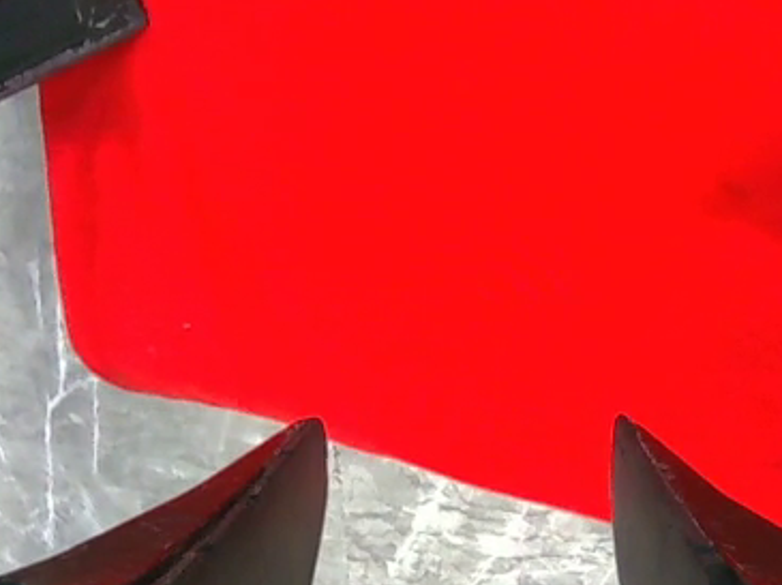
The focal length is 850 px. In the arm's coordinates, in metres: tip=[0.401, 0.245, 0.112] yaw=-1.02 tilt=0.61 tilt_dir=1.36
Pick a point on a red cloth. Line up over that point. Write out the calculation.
Red cloth: at (493, 144)
Going straight down, the gripper lands at: (618, 280)
Error right in the image ≈ -0.035 m
Error up in the image ≈ 0.030 m
Image right, in the arm's axes = (cos(yaw), sin(yaw)) = (cos(-1.02), sin(-1.02)) = (0.523, -0.852)
Image up, in the arm's axes = (-sin(yaw), cos(yaw)) = (0.852, 0.523)
Move = error right × image right + error up × image up = -0.035 × (0.523, -0.852) + 0.030 × (0.852, 0.523) = (0.007, 0.046) m
Target = tip + move = (0.401, 0.245) + (0.007, 0.046) = (0.408, 0.291) m
Length of the move = √(0.007² + 0.046²) = 0.047 m
Lined up already (within 0.02 m)? 0.047 ≥ 0.02, so no
